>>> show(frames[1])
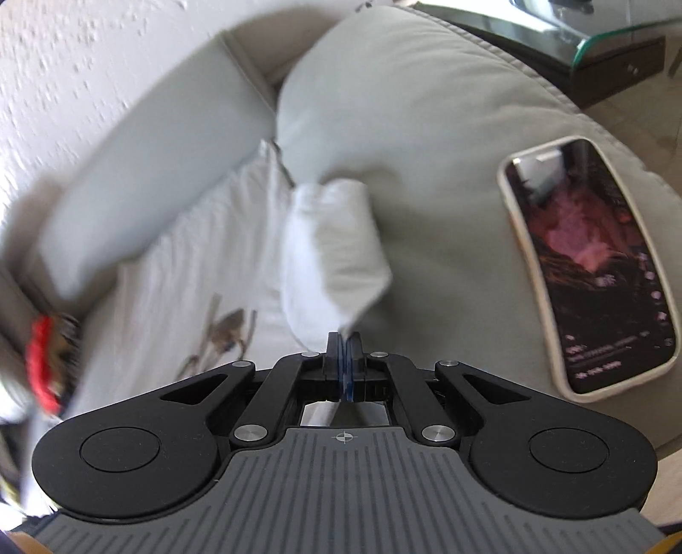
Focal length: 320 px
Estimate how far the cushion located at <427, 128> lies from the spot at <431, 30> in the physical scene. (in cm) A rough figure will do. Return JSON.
{"estimate_cm": 21}
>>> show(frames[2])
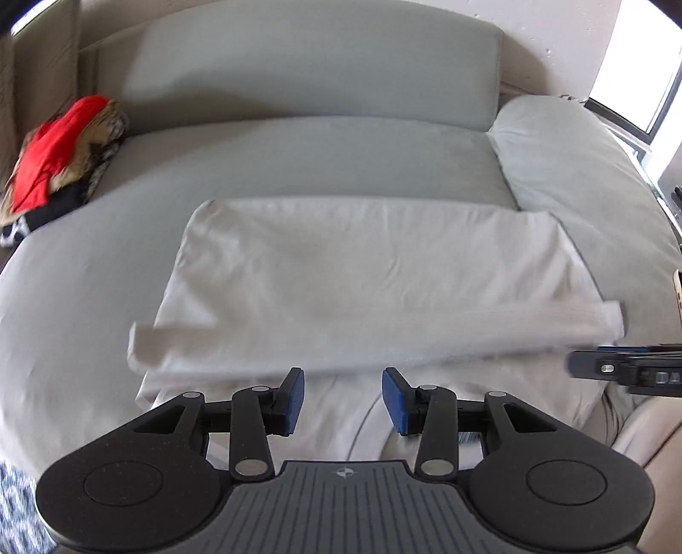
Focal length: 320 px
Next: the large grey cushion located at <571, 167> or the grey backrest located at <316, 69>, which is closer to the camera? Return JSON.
{"estimate": "large grey cushion"}
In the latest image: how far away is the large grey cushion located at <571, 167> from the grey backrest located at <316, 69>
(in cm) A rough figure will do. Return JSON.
{"estimate_cm": 44}
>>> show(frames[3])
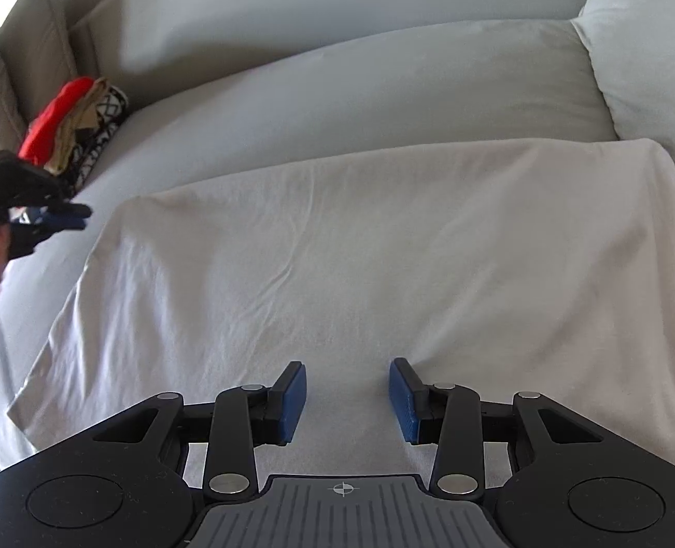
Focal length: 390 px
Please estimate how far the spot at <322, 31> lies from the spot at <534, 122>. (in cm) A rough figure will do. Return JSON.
{"estimate_cm": 32}
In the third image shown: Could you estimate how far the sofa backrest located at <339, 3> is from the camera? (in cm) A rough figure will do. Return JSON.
{"estimate_cm": 41}
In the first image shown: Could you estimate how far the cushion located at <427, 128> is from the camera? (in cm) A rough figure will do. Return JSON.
{"estimate_cm": 27}
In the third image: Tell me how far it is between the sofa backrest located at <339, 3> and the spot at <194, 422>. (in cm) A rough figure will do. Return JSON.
{"estimate_cm": 51}
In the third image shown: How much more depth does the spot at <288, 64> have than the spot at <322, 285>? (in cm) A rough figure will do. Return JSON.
{"estimate_cm": 26}
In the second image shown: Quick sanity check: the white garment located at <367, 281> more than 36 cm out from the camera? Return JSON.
{"estimate": false}
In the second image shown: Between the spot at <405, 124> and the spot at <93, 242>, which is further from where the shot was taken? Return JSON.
{"estimate": "spot at <405, 124>"}
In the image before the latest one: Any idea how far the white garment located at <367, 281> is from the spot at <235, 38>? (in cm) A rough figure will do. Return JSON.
{"estimate_cm": 52}
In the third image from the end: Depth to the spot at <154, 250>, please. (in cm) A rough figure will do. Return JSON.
{"estimate_cm": 56}
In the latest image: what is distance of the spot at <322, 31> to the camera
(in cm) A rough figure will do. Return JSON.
{"estimate_cm": 44}
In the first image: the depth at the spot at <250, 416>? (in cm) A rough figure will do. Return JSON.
{"estimate_cm": 6}
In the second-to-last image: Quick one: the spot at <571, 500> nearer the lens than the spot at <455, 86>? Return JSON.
{"estimate": true}
